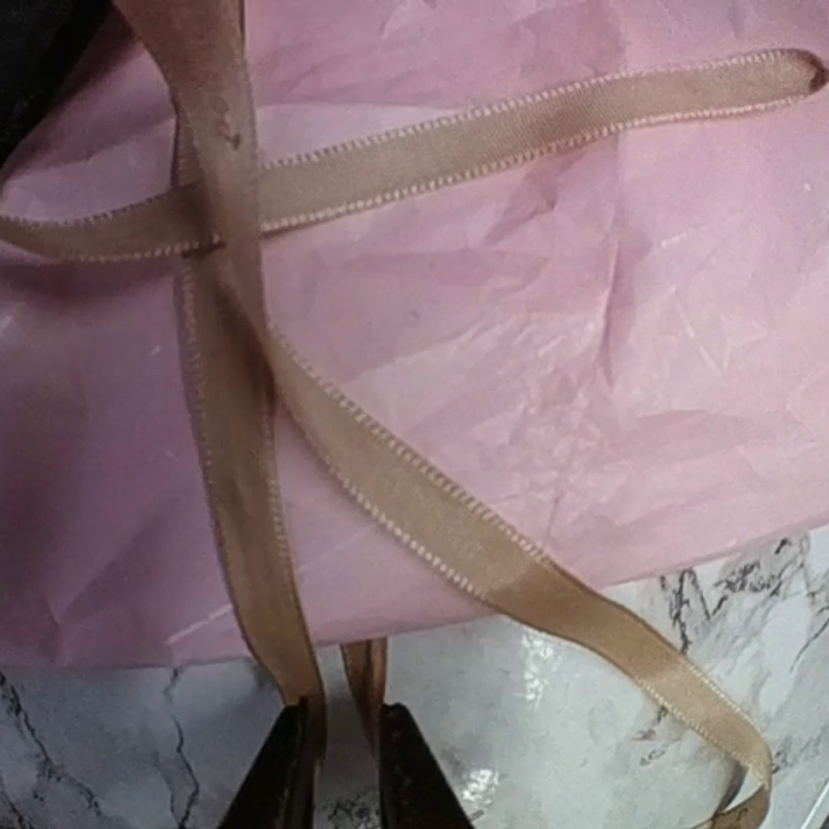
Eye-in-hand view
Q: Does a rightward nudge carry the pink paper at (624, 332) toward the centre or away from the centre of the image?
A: away from the centre
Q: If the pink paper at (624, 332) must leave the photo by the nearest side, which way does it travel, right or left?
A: right
